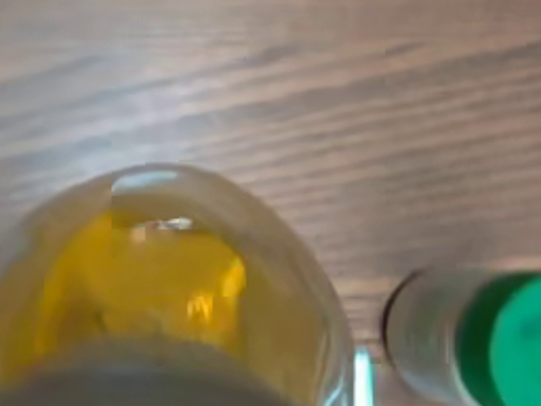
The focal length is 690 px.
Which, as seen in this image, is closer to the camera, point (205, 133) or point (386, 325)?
point (205, 133)

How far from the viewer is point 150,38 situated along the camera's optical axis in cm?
34.1

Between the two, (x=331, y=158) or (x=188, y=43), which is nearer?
(x=188, y=43)

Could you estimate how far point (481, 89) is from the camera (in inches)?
15.88

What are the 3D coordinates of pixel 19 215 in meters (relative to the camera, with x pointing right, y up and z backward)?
(-0.119, -0.006, -0.312)

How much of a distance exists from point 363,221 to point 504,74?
0.382 ft

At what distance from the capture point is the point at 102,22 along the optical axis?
1.093ft

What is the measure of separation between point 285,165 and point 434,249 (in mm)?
92

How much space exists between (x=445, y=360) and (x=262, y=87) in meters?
0.15

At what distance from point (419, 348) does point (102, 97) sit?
191mm

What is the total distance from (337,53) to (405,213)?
91 millimetres

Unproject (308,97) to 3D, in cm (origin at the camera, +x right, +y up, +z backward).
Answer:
(1.8, 5.4, -36.8)

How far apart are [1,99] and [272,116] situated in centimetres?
13.8

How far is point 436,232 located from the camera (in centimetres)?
38.8

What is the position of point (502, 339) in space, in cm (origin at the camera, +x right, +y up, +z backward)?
(8.9, -5.5, -29.8)

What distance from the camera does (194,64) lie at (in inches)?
13.71

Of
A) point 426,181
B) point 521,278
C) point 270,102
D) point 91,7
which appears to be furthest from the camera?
point 426,181

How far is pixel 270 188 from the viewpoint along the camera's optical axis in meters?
0.36

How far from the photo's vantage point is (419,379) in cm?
35.2

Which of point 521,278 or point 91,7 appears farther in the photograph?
point 91,7

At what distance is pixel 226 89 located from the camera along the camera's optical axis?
1.159 ft

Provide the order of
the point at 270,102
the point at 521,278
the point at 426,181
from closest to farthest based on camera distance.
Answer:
1. the point at 521,278
2. the point at 270,102
3. the point at 426,181

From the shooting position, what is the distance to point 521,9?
0.42 metres
